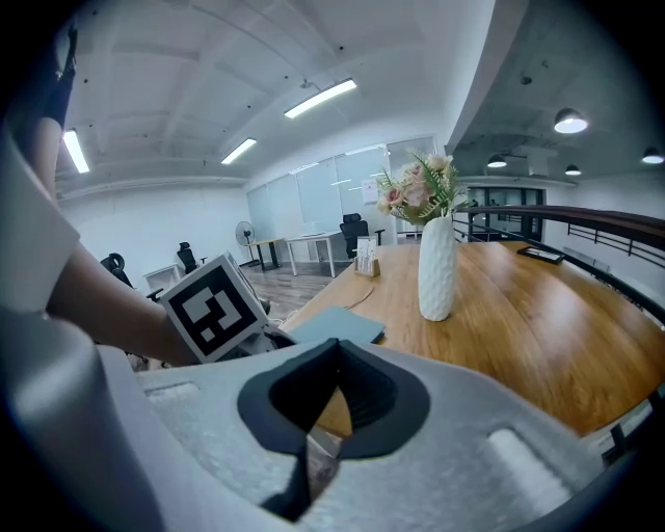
(1) How far would I have to move to get from the surface at <251, 231> to the surface at <227, 166> in a straight line? No need to be exact. Reply in plain English.
Solution: Just about 2.3 m.
(2) Locate the notebook and estimate the distance from the camera (metres).
Solution: <339, 324>, 0.3 m
(3) What's the distance to the surface at <286, 179> from the camera position? No need to be exact. Reply in plain English.
Solution: Estimated at 3.7 m.
